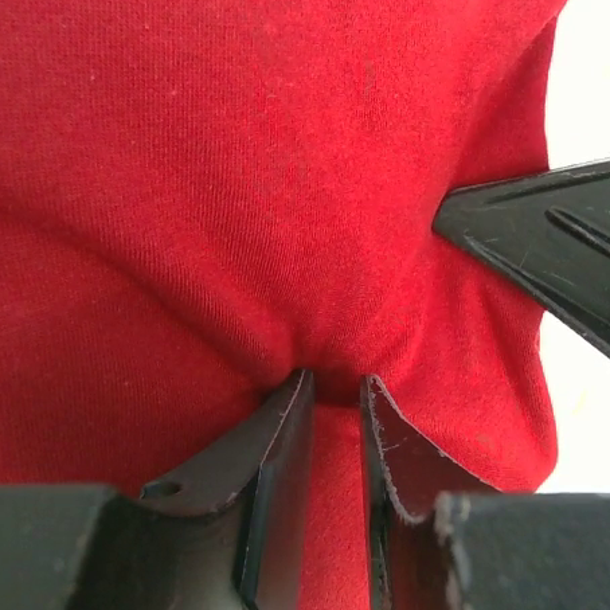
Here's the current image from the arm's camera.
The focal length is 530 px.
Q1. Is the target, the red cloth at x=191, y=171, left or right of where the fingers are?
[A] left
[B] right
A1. A

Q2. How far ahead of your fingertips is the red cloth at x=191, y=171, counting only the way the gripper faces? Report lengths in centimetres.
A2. 0.6 centimetres

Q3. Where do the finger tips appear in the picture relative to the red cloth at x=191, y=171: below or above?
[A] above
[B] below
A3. B

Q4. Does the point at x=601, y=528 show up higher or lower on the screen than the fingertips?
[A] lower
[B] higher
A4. A

